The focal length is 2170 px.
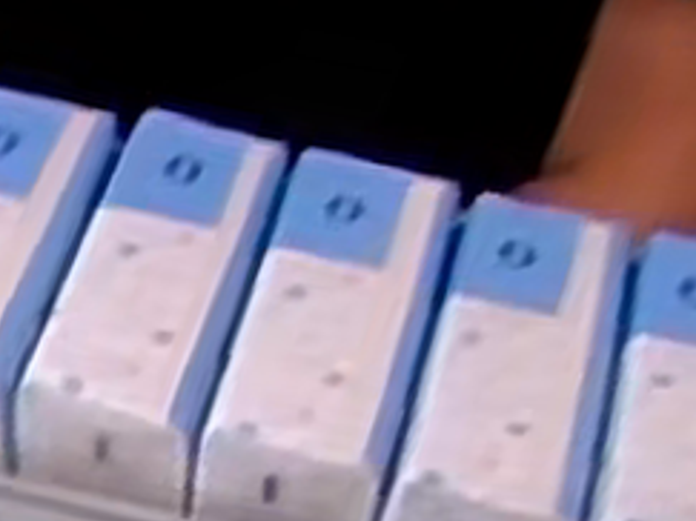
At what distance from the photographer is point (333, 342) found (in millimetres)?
773

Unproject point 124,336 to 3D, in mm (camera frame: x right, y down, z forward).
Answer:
(-79, 27, 760)

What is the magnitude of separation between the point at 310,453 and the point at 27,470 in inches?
4.02

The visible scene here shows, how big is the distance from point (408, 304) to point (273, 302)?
4.9 centimetres

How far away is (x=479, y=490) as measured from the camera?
731 millimetres

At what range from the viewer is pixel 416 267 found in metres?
0.802

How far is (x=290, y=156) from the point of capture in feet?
2.716

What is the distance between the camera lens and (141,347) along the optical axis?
75.9 centimetres

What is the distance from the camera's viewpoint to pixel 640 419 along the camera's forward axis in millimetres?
757

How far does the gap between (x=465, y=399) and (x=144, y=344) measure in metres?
0.113

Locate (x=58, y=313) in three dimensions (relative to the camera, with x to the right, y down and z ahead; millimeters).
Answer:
(-103, 19, 765)

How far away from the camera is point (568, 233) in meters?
0.821

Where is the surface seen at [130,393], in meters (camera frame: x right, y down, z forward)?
(-0.075, 0.046, 0.744)

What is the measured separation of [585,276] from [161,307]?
156 mm

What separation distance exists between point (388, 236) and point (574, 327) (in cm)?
7.9

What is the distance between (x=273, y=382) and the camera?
74.5 cm

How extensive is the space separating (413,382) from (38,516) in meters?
0.142

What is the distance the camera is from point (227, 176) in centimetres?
82.4
